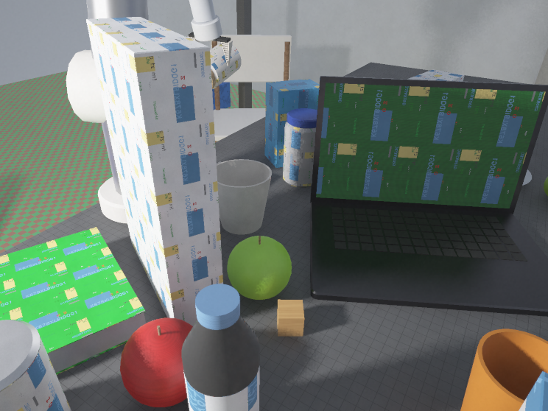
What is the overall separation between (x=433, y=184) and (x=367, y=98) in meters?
0.179

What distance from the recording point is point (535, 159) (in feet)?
2.867

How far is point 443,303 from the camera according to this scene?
0.483m

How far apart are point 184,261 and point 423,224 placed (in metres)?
0.395

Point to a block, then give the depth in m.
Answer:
(290, 317), 0.433 m

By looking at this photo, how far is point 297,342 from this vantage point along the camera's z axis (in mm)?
440

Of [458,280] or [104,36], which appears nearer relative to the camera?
[104,36]

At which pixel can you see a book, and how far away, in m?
(68, 297), 0.443 m

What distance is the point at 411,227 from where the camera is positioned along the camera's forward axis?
2.013 ft

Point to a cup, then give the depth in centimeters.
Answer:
(242,200), 56.7 centimeters

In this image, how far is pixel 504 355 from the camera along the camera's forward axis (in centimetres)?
33.0

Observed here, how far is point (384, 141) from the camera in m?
0.624

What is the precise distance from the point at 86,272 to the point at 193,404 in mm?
254

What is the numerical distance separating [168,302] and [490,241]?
46.3 centimetres

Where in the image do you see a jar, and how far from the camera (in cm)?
(299, 146), 69.3 cm

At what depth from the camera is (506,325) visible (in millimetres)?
469

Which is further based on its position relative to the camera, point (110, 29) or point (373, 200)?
point (373, 200)

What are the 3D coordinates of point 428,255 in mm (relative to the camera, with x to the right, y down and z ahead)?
(215, 70, 559)

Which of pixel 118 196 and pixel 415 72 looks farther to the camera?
pixel 415 72

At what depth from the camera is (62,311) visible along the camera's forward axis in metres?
0.424

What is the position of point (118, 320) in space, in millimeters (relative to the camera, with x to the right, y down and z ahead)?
(-163, 120, 417)
